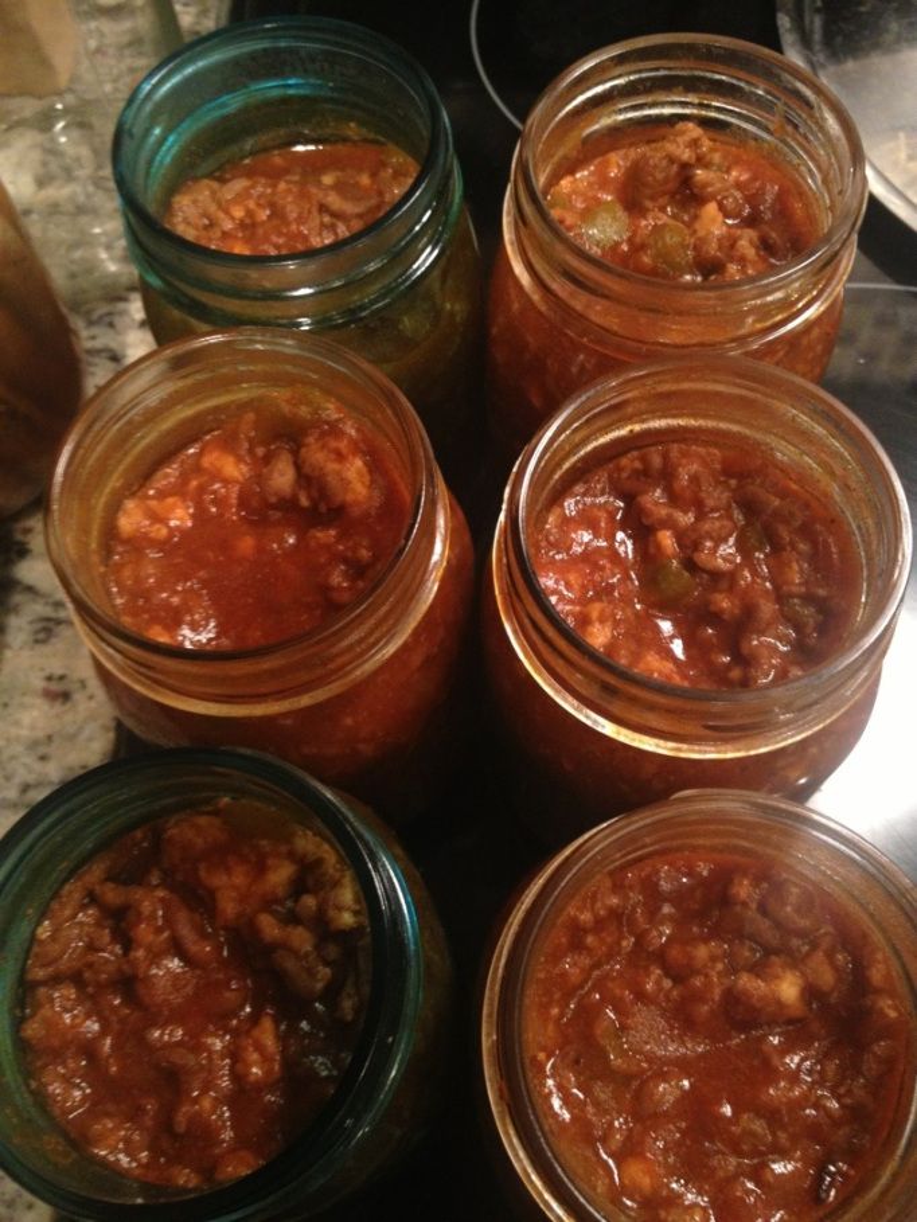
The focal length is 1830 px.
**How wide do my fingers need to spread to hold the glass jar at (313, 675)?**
The glass jar at (313, 675) has a width of 11.1 centimetres.

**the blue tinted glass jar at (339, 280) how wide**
In reality, the blue tinted glass jar at (339, 280) is 10.5 centimetres wide.

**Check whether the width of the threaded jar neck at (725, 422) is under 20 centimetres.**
Yes.

